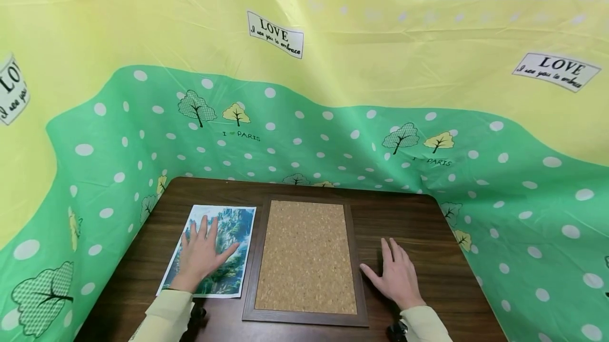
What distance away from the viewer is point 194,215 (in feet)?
2.37

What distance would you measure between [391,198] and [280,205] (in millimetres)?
412

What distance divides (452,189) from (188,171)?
36.24 inches

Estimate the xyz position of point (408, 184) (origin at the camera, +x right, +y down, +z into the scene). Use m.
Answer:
(0.391, 0.051, 0.777)

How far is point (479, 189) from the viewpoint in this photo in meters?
0.65

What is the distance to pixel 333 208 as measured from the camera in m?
0.76

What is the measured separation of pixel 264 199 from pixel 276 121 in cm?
30.9

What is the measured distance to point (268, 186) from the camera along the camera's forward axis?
2.711ft

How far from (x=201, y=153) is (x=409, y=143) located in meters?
0.66

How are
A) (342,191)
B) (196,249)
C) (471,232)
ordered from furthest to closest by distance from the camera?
(342,191) → (471,232) → (196,249)

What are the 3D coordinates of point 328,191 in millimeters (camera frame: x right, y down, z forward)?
(118, 85, 835)

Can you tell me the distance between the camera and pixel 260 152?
0.71m

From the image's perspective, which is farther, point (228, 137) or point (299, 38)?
point (228, 137)

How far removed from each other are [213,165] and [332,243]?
1.628 feet

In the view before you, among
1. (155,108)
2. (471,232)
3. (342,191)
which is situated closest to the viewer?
(155,108)

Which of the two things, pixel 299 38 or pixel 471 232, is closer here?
pixel 299 38

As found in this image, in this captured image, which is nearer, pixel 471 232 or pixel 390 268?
pixel 390 268

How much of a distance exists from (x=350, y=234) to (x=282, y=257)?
22.1 cm

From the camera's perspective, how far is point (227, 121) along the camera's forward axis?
622 millimetres

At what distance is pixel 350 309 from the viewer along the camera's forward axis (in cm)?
54.5

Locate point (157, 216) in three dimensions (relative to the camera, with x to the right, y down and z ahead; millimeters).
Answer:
(-446, 158, 708)

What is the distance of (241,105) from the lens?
57.1 cm

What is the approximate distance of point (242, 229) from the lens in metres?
0.70
